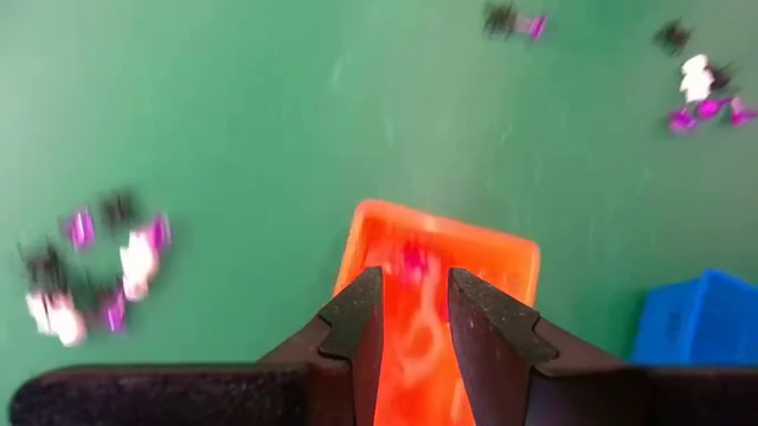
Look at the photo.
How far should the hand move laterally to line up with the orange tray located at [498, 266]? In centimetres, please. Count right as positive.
+6.7

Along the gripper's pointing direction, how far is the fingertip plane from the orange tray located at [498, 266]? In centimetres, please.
13.4

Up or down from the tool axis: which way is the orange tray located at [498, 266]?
down

